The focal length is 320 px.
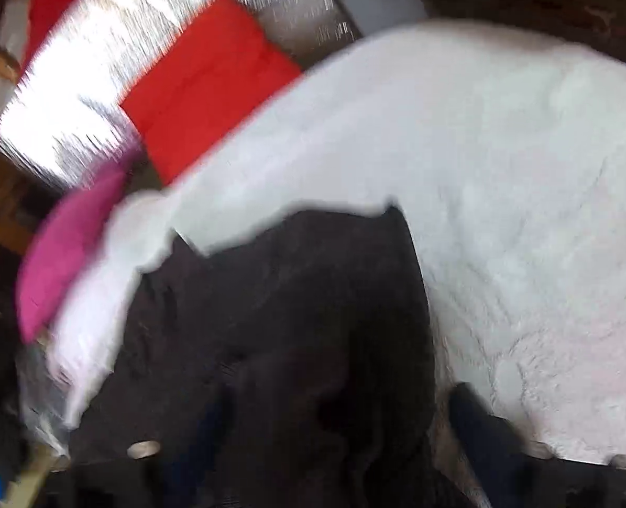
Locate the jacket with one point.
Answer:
(289,303)

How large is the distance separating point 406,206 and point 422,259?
0.164 ft

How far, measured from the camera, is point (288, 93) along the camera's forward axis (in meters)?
0.54

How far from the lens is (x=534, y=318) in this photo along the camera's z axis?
0.14 metres

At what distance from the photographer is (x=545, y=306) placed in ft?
0.45

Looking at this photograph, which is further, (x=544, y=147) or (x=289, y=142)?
(x=289, y=142)

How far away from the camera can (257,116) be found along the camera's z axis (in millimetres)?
548

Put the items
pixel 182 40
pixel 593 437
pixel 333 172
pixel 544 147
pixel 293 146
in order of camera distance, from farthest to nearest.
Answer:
1. pixel 182 40
2. pixel 293 146
3. pixel 333 172
4. pixel 544 147
5. pixel 593 437

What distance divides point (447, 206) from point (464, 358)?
0.11m

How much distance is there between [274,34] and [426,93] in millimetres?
598

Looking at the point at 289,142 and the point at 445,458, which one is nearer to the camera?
the point at 445,458

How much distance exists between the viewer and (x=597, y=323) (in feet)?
0.37

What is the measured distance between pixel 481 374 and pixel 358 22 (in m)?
0.88

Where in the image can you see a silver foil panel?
(147, 31)

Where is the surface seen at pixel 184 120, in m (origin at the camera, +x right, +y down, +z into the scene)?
(-0.285, -0.302, 0.634)

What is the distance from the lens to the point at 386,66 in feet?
1.25

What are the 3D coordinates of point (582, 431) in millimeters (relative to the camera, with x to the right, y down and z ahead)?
(124, 78, 92)

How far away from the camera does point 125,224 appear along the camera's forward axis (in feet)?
1.90

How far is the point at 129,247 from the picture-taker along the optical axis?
1.768 feet
